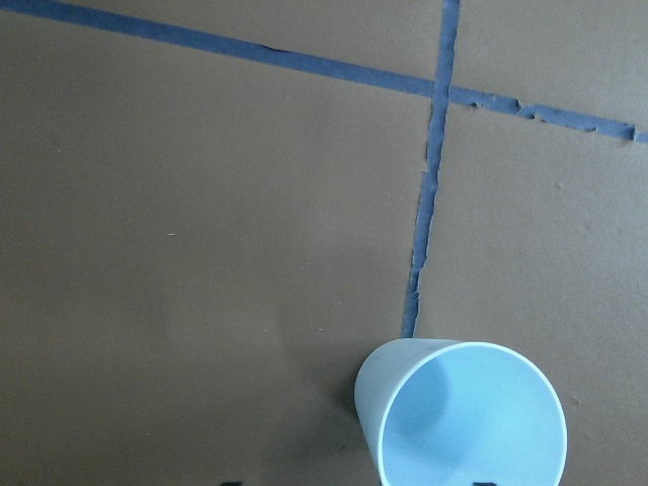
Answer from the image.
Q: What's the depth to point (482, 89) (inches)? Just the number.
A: 10.8
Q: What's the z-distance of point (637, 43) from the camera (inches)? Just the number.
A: 11.5
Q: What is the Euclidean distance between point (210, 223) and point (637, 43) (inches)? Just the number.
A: 11.1
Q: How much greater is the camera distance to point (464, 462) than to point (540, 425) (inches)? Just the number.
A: 1.2
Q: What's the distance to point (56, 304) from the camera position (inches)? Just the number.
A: 9.3
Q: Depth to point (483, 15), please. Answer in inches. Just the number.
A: 10.9
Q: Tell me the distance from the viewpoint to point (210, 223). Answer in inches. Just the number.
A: 9.8
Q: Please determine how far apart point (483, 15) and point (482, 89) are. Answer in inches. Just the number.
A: 1.7
